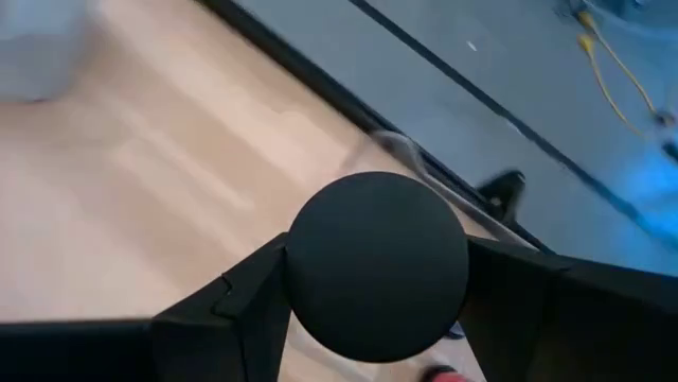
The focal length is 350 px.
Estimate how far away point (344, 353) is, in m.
0.083
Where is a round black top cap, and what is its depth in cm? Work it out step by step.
Location: (377, 258)
Opposite edges: (376, 172), (376, 361)
Apparent span = 361 − 172 = 189 px
True span ≈ 4.6 cm
Distance from the camera = focal length × true span ÷ apparent span = 350 × 4.6 ÷ 189 = 8.5 cm
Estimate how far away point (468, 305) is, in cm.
8.6
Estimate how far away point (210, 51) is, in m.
0.375
